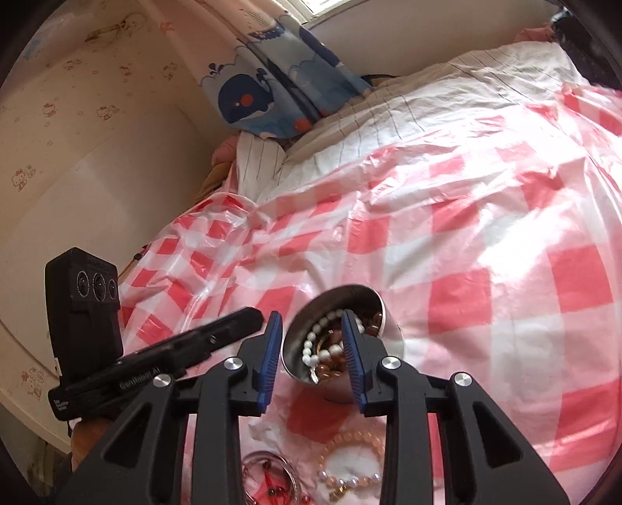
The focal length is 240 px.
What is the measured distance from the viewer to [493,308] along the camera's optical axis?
137 mm

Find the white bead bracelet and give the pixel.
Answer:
(315, 338)

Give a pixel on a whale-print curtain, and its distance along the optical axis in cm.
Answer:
(272,93), 71.4 cm

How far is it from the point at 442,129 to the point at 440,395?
0.446 metres

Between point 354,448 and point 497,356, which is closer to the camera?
point 497,356

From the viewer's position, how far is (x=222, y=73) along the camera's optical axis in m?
0.686

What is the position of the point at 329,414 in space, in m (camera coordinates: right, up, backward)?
(0.014, -0.130, -0.173)

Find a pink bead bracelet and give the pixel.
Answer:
[350, 455]

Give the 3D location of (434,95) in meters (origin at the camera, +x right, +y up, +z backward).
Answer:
(0.311, 0.421, -0.445)

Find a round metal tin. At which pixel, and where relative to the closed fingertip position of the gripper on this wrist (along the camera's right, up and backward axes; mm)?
(389,330), offset (56, -15, -36)

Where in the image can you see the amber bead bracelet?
(331, 369)

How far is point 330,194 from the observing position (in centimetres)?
43.3

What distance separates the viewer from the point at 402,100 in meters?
0.514

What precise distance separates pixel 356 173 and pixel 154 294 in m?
0.455

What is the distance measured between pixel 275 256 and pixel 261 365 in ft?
0.933

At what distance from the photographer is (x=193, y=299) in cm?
46.8

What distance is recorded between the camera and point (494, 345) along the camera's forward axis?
0.119m

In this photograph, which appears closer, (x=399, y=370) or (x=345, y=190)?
(x=399, y=370)

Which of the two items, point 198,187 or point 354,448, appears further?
point 198,187

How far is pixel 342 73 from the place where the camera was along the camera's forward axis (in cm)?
64.5

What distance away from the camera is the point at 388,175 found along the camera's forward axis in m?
0.356

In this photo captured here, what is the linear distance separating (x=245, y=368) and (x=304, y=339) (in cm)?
14.8
